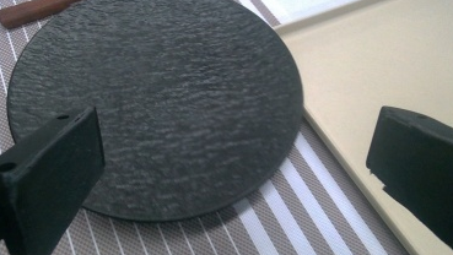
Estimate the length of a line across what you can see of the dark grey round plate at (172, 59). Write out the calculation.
True span ~ 20.6 cm
Opposite edges: (7, 106), (301, 106)
Apparent span = 301 - 7 = 294 px
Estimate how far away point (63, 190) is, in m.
0.07
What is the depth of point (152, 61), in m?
0.22
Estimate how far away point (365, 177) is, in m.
0.20
